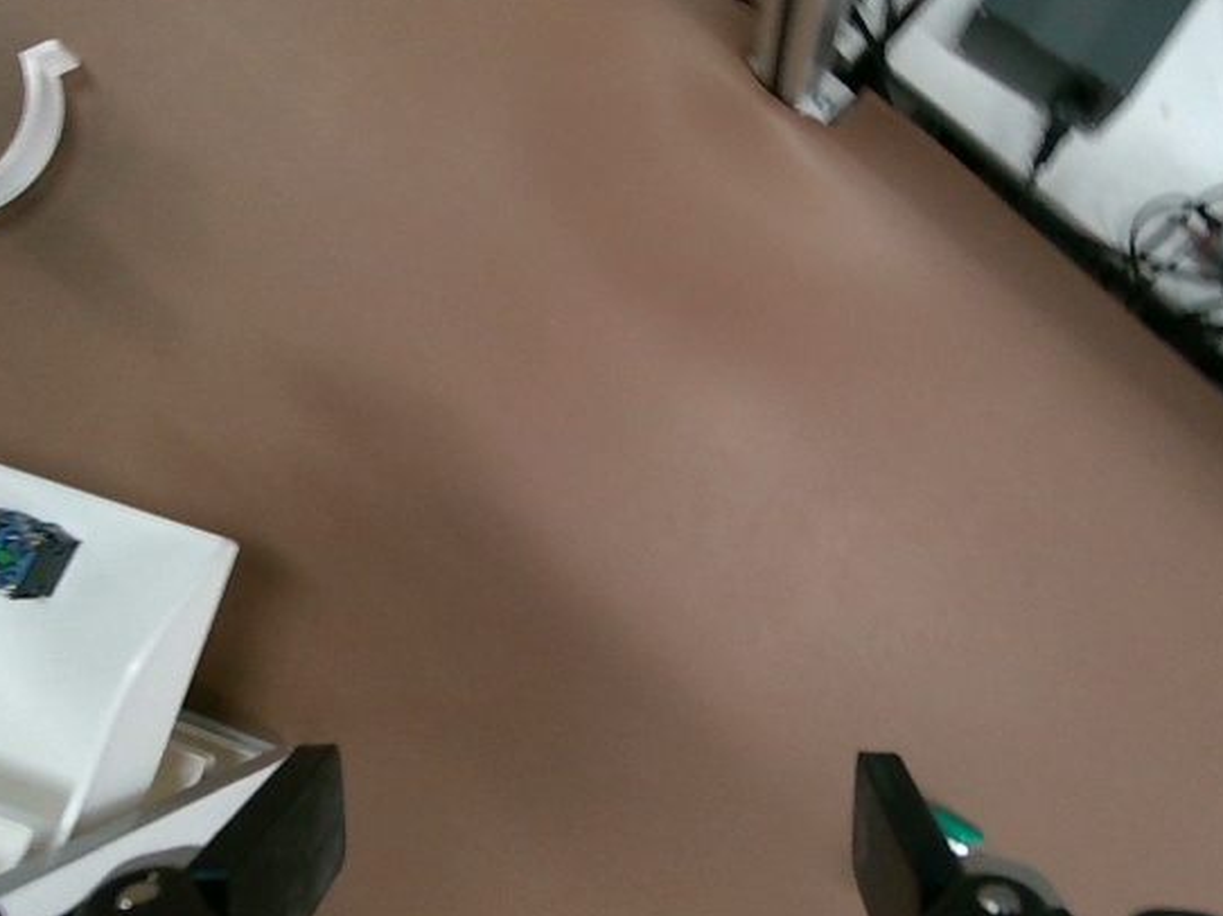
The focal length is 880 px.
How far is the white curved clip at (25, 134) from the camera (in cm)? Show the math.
Real size ≈ 12.8 cm
Opposite edges: (1, 206), (58, 41)
Size in the image = √((58 − 1)² + (206 − 41)²) = 175 px
Depth = focal length × real size ÷ size in the image = 880 × 12.8 ÷ 175 = 64.4 cm
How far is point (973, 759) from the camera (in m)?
0.561
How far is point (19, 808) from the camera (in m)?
0.421
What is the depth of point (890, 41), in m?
0.610
